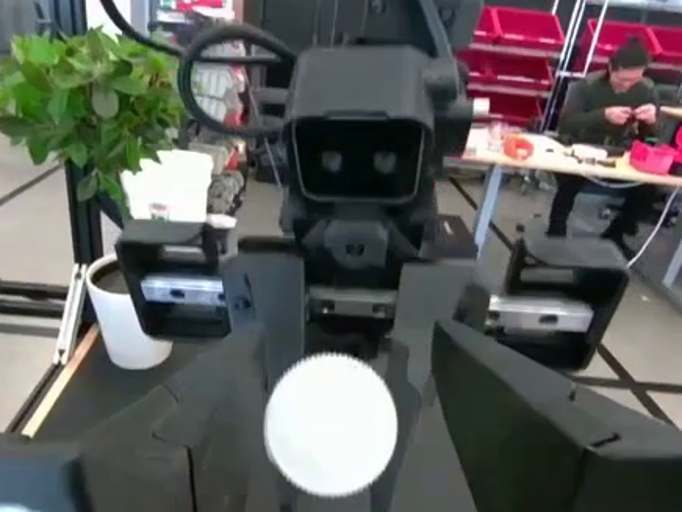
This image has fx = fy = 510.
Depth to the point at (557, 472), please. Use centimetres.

7 cm

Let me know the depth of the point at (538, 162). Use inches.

102 in

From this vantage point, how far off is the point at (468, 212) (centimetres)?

393 cm

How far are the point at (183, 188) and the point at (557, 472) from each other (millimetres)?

2486 mm

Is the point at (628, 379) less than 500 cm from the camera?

Yes

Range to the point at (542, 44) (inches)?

164 in

